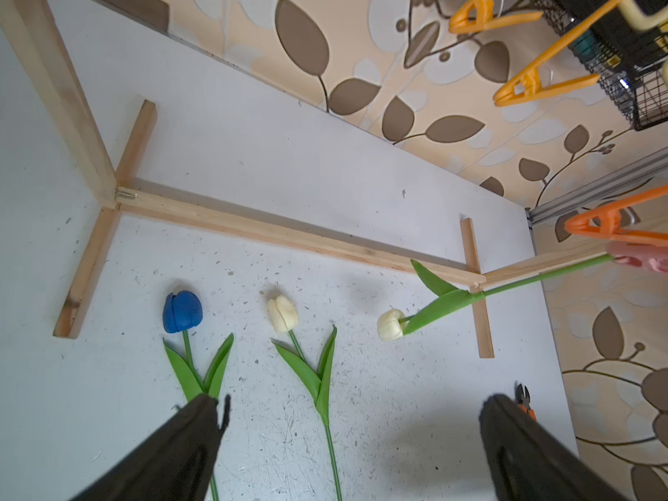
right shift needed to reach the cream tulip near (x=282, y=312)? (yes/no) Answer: no
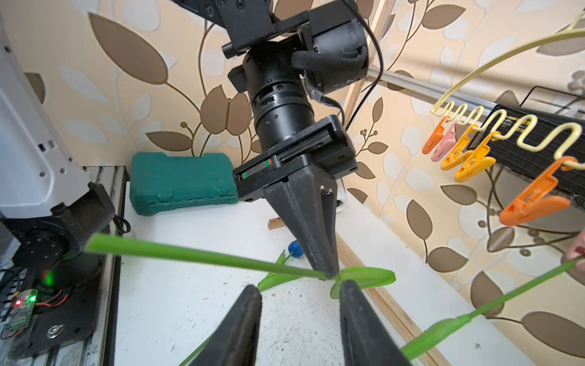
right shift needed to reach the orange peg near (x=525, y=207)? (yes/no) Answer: yes
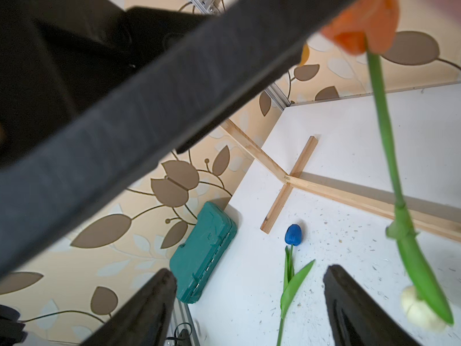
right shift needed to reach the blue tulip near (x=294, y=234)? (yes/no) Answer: yes
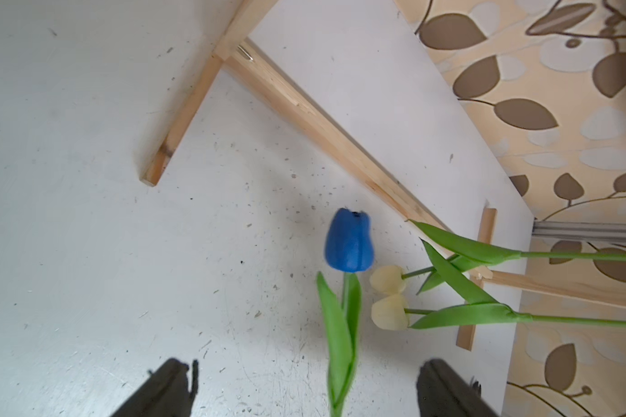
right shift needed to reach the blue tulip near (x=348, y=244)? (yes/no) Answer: yes
